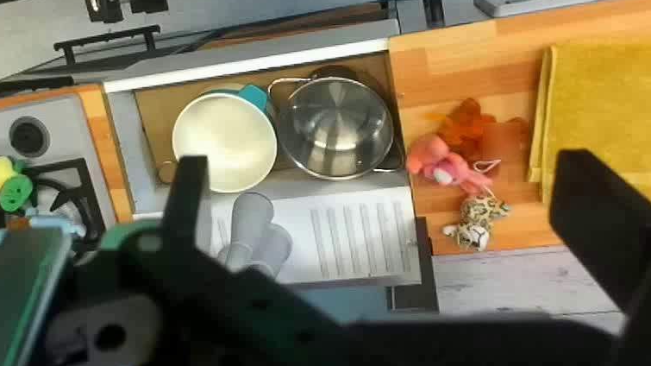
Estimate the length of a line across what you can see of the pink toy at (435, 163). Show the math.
Real size ≈ 7.9 cm
Edges: (412, 144), (473, 195)
Size in pixels = √((473 − 412)² + (195 − 144)²) = 80 px
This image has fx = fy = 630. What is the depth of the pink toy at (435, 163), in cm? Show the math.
Depth = focal length × real size ÷ size in pixels = 630 × 7.9 ÷ 80 = 62.2 cm
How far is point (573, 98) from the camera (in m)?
0.60
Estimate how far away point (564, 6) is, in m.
0.62
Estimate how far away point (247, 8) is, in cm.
126.1
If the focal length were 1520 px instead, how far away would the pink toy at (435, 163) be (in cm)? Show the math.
Depth = focal length × real size ÷ size in pixels = 1520 × 7.9 ÷ 80 = 150.1 cm
